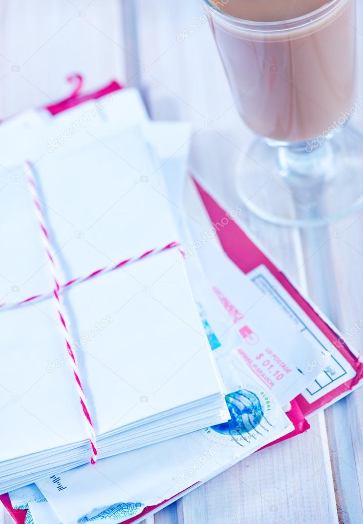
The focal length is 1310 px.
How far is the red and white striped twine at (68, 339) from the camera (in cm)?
61.7
